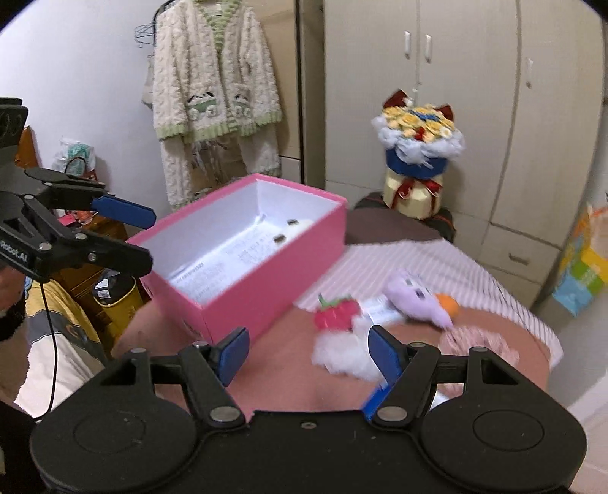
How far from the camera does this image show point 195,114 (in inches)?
35.81

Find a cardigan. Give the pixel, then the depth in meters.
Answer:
[216,95], 0.914 meters

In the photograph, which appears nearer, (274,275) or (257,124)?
(274,275)

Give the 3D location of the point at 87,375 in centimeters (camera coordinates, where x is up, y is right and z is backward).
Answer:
(-32.0, -66.1, -61.4)

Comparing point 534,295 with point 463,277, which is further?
point 534,295

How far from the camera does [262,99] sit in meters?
1.056

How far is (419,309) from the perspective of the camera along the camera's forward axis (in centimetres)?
34.3

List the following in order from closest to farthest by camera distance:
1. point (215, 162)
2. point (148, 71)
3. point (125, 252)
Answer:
point (125, 252) → point (148, 71) → point (215, 162)

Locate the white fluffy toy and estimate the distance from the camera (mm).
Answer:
[342,353], 303 mm

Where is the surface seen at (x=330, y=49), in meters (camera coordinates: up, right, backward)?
(0.830, 0.088, -0.837)

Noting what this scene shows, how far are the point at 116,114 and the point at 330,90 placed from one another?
3.740 ft

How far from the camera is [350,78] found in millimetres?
879

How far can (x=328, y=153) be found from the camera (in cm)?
111.9

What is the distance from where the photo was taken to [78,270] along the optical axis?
38.67 inches

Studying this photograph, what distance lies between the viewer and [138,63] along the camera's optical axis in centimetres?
103.4

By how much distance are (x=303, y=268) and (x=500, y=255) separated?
3.207 ft

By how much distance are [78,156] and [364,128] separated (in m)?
1.333

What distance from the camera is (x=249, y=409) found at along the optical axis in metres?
0.288

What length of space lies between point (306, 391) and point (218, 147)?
5.020ft
